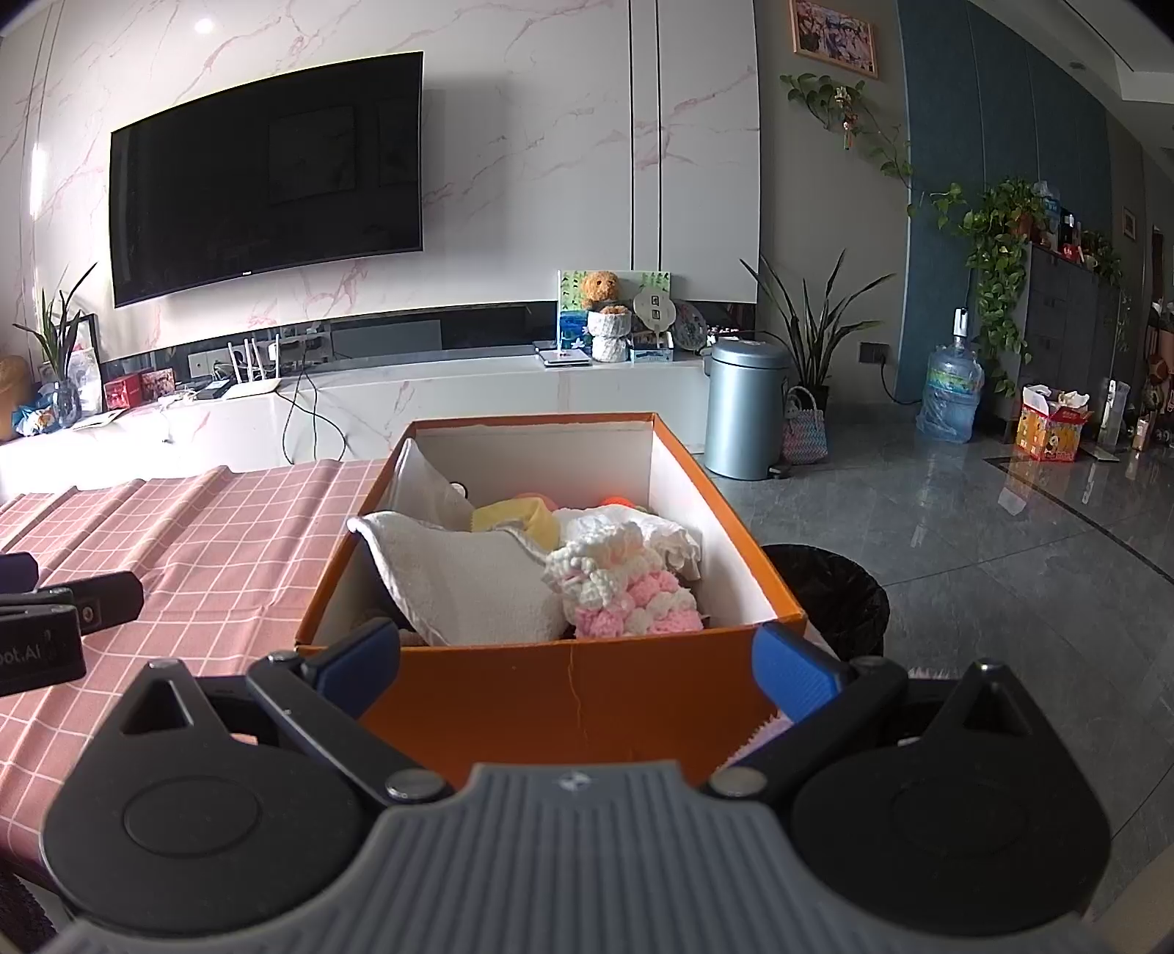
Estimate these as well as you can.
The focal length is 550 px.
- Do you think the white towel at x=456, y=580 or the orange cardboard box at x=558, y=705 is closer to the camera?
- The orange cardboard box sits closer.
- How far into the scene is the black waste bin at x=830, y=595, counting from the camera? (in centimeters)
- Close to 79.9 cm.
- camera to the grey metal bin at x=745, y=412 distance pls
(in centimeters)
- The camera is 159.4 cm from the grey metal bin at x=745, y=412.
